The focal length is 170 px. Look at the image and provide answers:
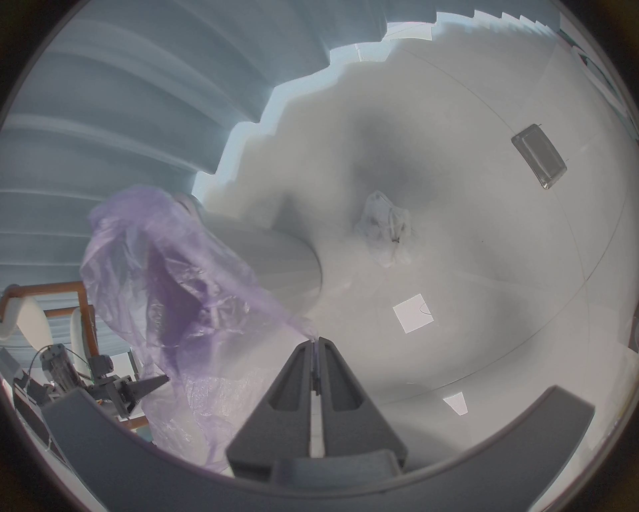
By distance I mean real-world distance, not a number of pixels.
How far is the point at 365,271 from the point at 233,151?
1.707ft

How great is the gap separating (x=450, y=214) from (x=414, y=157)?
121 mm

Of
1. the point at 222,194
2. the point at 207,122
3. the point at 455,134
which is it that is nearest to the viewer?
the point at 455,134

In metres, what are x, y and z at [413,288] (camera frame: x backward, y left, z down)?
(-0.261, -0.158, 0.053)

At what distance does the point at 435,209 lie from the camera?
0.811ft

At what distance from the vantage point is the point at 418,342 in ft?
0.830

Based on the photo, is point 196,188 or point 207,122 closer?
point 207,122

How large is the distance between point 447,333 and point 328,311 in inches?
8.60

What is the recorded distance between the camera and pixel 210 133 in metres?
0.368

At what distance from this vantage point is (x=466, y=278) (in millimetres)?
224

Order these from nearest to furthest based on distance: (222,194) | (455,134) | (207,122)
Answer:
(455,134)
(207,122)
(222,194)

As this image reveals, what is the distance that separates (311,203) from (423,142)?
24.8cm

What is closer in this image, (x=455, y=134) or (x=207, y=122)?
(x=455, y=134)

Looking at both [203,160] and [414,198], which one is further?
[203,160]

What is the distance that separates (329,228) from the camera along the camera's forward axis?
0.324m

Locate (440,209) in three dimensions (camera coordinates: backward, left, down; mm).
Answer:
(-243, -202, -78)

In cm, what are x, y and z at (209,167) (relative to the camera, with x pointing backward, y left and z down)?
(-41.7, 31.9, -26.1)

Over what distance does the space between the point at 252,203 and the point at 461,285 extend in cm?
47.9

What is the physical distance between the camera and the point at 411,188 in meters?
0.263

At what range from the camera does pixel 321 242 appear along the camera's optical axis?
1.083 feet

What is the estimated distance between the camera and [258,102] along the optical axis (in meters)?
0.356

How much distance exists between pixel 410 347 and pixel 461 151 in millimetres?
358

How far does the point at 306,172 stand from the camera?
0.346 m
